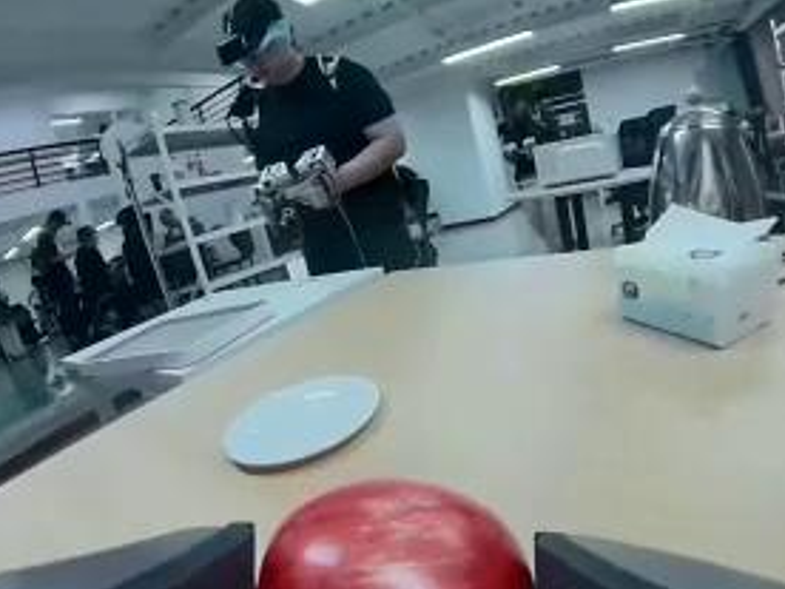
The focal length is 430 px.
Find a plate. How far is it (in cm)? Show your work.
Location: (302, 425)
Opposite edges: (222, 449), (379, 397)
Apparent span = √((379 - 222)² + (449 - 397)²) = 165 px
Actual span ≈ 15.3 cm
Distance = focal length · actual span / apparent span = 430 · 15.3 / 165 = 39.9 cm
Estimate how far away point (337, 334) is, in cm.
64.7
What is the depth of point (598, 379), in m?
0.338
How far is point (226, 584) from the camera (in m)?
0.081
